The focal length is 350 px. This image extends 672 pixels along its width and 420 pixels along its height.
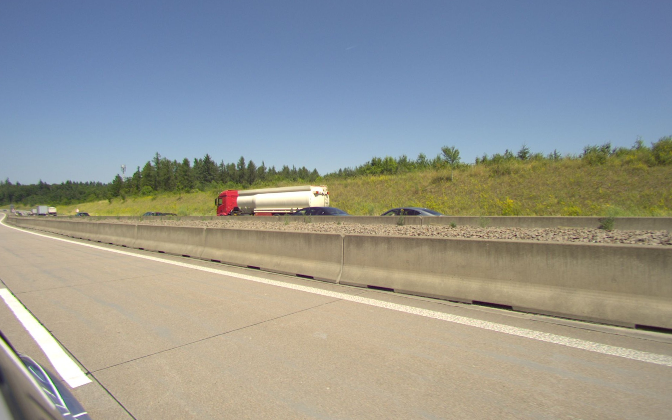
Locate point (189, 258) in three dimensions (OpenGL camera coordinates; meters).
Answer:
(-4.94, -1.60, -11.82)

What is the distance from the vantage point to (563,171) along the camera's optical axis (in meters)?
29.0

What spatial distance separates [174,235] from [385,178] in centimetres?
3062

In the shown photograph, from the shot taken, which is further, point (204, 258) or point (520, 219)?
point (204, 258)

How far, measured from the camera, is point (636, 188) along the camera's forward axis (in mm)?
24364

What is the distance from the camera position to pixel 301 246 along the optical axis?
27.2ft

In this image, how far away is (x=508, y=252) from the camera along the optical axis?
5477 millimetres

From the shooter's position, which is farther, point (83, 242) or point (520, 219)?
point (83, 242)

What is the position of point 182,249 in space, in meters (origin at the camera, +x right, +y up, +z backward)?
(-5.40, -1.35, -12.39)

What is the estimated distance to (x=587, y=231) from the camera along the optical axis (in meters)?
6.49

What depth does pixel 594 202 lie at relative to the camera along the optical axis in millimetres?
24787

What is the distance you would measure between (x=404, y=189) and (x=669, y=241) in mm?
31929

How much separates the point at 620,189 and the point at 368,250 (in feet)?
86.1

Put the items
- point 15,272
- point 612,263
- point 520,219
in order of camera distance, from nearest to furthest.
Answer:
point 612,263 → point 520,219 → point 15,272

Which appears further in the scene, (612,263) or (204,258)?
(204,258)

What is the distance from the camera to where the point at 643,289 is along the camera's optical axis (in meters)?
4.52

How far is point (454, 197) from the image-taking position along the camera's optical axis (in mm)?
32409

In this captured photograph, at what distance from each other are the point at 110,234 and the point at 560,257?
19434mm

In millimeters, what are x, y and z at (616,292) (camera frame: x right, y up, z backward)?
(3663, -1045, -4664)

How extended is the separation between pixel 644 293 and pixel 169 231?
43.9ft

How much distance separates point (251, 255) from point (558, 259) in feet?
23.4

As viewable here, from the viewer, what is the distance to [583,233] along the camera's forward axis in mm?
6270

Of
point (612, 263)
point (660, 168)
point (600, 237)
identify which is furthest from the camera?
point (660, 168)
